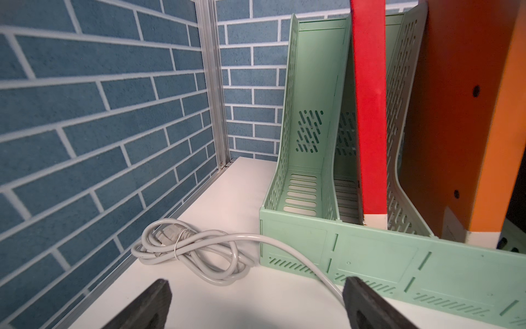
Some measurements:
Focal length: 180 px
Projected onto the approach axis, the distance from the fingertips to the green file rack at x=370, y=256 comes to 68 mm.
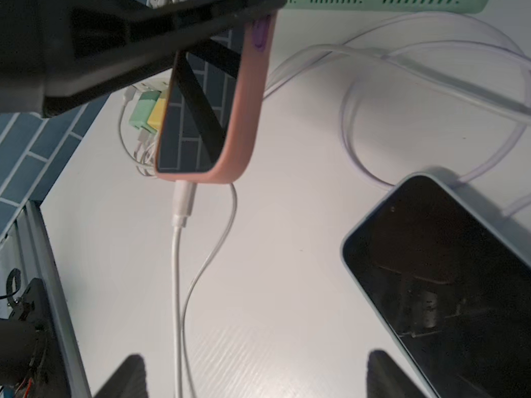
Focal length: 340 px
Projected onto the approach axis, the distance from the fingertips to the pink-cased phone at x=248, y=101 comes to 58 mm.
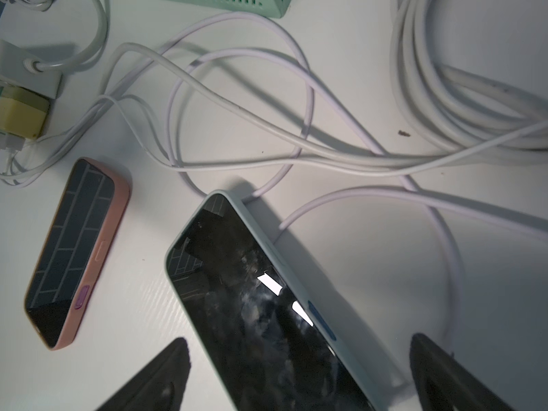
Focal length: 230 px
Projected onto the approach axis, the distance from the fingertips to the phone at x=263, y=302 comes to 29 mm.
